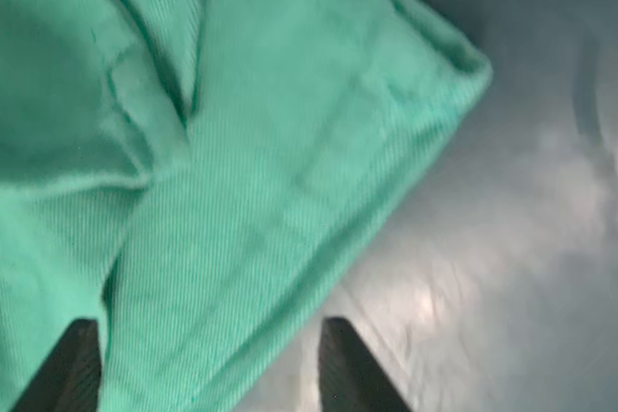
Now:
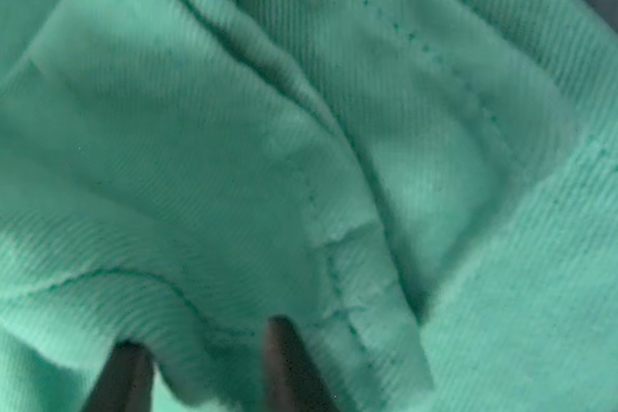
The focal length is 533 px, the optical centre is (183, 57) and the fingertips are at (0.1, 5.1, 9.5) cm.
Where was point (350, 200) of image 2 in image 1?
[117, 29]
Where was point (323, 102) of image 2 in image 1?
out of view
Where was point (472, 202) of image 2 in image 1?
[192, 10]
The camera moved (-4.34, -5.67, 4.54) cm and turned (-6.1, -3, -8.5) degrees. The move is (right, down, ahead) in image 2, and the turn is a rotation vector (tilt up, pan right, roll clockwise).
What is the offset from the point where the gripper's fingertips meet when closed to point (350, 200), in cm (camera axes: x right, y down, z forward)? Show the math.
In image 1: (117, 29)
Lens distortion: small
Without the rotation = (117, 29) rotated by (6.1, 3, 8.5) degrees = (154, -35)
Parallax in y = -35 - 200 = -235 px
Pixels from centre = -35 - 57 = -92 px
Depth = (focal length * move down - pixels from centre * move ahead) / parallax = (533 * (-5.67) - (-92) * 4.54) / (-235) = (-3022.11 - (-417.68)) / (-235) = -2604.43 / (-235) = 11.1 cm
Right of the camera ~ 3.5 cm
Down from the camera ~ 2.8 cm
Offset = (right, down, depth) - fingertips = (3.5, 2.8, 11.1) - (0.1, 5.1, 9.5) = (3.4, -2.3, 1.6) cm
Would closing now pinch that exact spot? no
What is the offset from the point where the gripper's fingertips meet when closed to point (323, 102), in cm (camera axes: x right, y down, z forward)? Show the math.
In image 1: out of view, so can't triangulate
Depth ~ 11.2 cm
Right of the camera = (x - centre x) * depth / focal length = (323 - 183) * 11.2 / 533 = 2.9 cm
Down from the camera = (y - centre y) * depth / focal length = (102 - 57) * 11.2 / 533 = 0.9 cm
Offset = (right, down, depth) - fingertips = (2.9, 0.9, 11.2) - (0.1, 5.1, 9.5) = (2.8, -4.2, 1.7) cm
Would closing now pinch that exact spot? no
